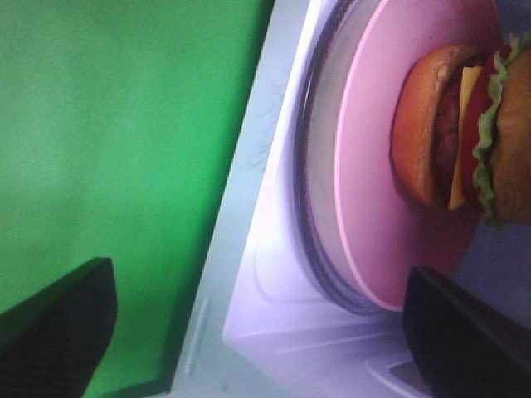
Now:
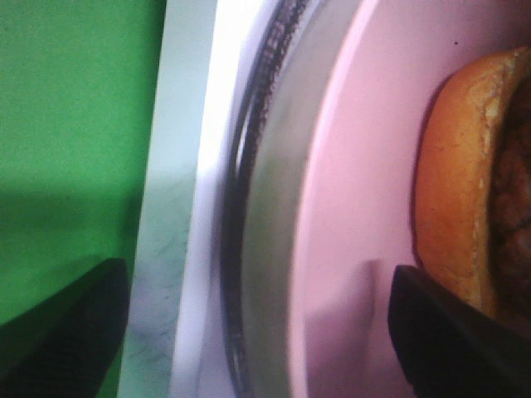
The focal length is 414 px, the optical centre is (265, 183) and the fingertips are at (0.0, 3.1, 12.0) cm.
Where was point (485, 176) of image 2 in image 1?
[433, 105]
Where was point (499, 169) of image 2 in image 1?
[441, 102]
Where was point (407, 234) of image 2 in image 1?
[388, 141]
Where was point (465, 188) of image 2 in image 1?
[421, 110]
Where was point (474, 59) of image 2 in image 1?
[437, 47]
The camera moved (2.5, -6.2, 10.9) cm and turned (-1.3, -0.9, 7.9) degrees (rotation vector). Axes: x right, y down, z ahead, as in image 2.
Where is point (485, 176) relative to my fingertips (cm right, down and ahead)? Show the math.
In image 1: (433, 105)
Lens distortion: small
Corrected for the turn = (433, 105) rotated by (1.3, 0.9, -7.9) degrees = (428, 72)
Shift in y = 72 - 176 = -104 px
Pixels from centre = 72 - 183 = -111 px
Depth = (focal length * move down - pixels from centre * move ahead) / shift = (414 * (-6.2) - (-111) * 10.9) / (-104) = (-2566.8 - (-1209.9)) / (-104) = -1356.9 / (-104) = 13.0 cm
Right of the camera = (x - centre x) * depth / focal length = (485 - 265) * 13.0 / 414 = 6.9 cm
Down from the camera = (y - centre y) * depth / focal length = (176 - 183) * 13.0 / 414 = -0.2 cm
From the fingertips = (right, down, depth) - fingertips = (6.9, -0.2, 13.0) - (0.0, 3.1, 12.0) = (6.9, -3.3, 1.0) cm
Between the fingers? no
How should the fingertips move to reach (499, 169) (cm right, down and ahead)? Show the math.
In image 1: (441, 102)
Lens distortion: small
Corrected for the turn = (441, 102) rotated by (1.3, 0.9, -7.9) degrees = (436, 67)
Shift in y = 67 - 169 = -102 px
Pixels from centre = 67 - 183 = -116 px
Depth = (focal length * move down - pixels from centre * move ahead) / shift = (414 * (-6.2) - (-116) * 10.9) / (-102) = (-2566.8 - (-1264.4)) / (-102) = -1302.4 / (-102) = 12.8 cm
Right of the camera = (x - centre x) * depth / focal length = (499 - 265) * 12.8 / 414 = 7.2 cm
Down from the camera = (y - centre y) * depth / focal length = (169 - 183) * 12.8 / 414 = -0.4 cm
From the fingertips = (right, down, depth) - fingertips = (7.2, -0.4, 12.8) - (0.0, 3.1, 12.0) = (7.2, -3.5, 0.8) cm
Between the fingers? no
